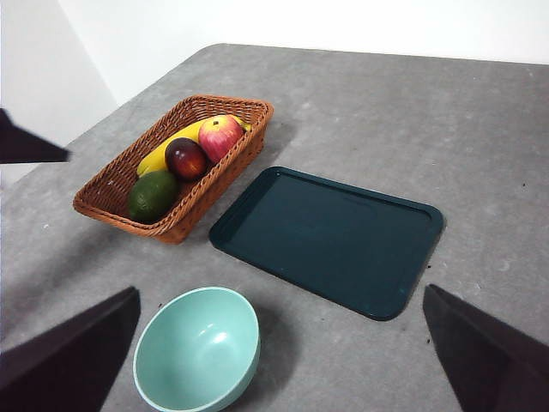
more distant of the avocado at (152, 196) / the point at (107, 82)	The point at (107, 82)
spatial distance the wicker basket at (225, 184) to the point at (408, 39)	18.4 inches
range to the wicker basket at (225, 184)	22.6 inches
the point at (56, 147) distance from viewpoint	15.8 inches
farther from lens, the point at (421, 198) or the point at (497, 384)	The point at (421, 198)
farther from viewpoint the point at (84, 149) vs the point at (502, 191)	The point at (84, 149)
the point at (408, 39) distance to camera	29.3 inches
